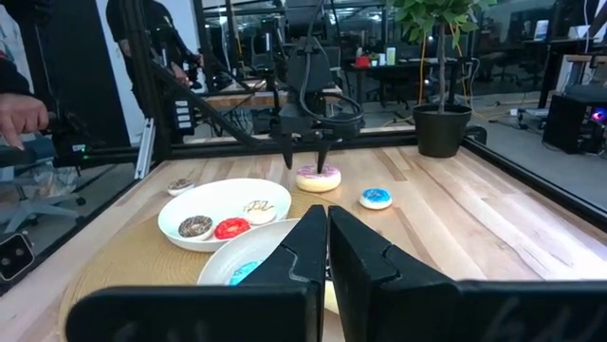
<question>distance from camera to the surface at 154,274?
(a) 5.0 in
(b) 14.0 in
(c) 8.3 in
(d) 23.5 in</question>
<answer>b</answer>
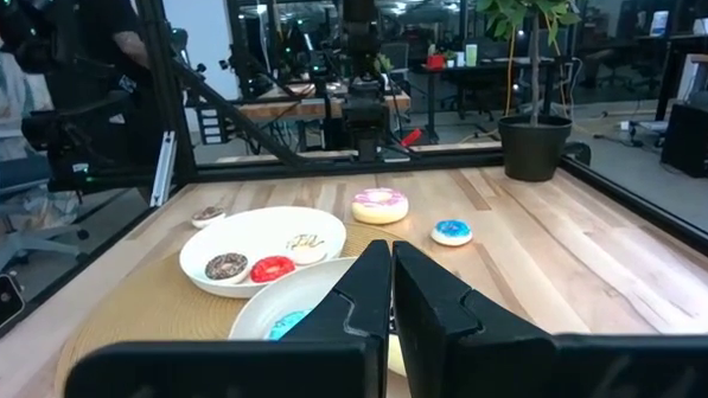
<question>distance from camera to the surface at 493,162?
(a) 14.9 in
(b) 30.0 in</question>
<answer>b</answer>
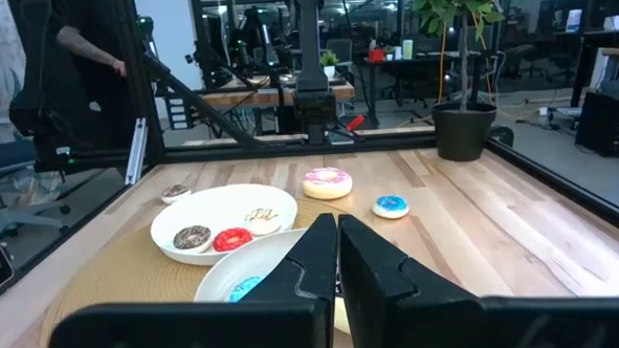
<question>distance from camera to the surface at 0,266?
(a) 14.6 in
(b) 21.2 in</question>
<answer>a</answer>
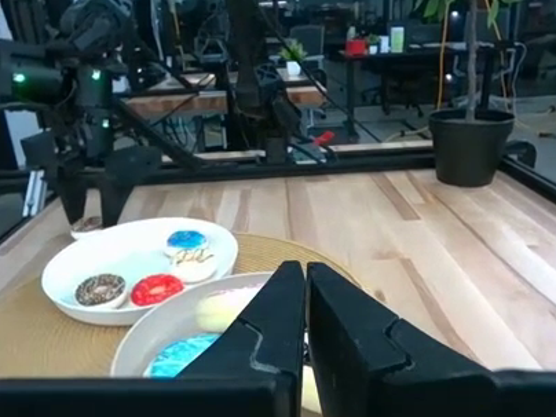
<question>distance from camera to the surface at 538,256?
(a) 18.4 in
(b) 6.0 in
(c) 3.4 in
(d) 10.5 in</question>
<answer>a</answer>
